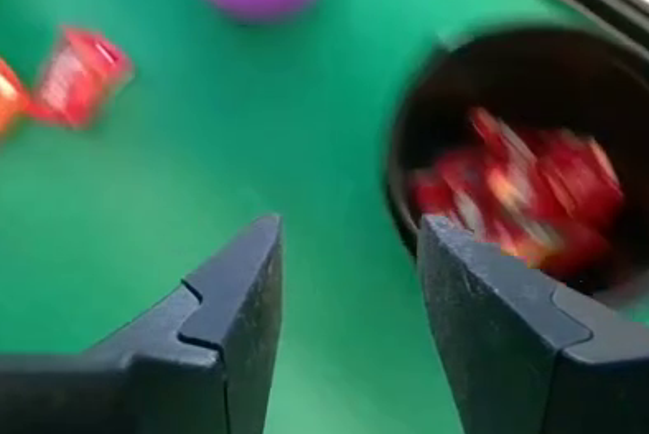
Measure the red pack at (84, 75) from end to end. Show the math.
Actual size ≈ 7.6 cm
Edge pixels: (58, 122), (105, 39)
Size in pixels = √((105 − 58)² + (122 − 39)²) = 95 px
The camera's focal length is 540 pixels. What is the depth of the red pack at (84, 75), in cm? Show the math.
Depth = focal length × actual size ÷ size in pixels = 540 × 7.6 ÷ 95 = 43.2 cm
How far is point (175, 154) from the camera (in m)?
0.399
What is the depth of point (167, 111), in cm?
41.2
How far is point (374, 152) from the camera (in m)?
0.380
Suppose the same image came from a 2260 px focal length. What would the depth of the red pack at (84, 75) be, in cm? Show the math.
Depth = focal length × actual size ÷ size in pixels = 2260 × 7.6 ÷ 95 = 180.8 cm
